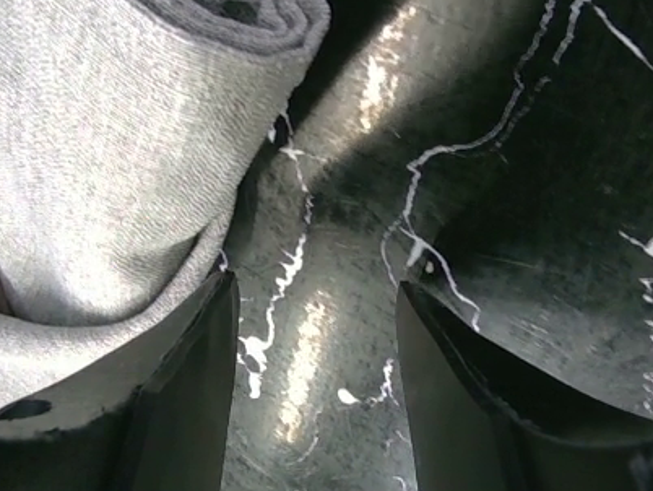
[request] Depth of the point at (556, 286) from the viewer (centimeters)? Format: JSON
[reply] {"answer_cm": 14.0}
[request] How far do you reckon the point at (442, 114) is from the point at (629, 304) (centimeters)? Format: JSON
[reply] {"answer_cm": 5.6}
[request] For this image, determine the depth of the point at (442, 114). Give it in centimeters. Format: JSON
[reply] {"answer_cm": 13.1}
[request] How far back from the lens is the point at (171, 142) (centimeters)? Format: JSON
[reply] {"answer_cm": 11.9}
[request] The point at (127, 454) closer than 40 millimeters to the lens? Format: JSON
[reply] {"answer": false}
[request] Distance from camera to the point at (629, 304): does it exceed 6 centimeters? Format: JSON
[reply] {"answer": true}
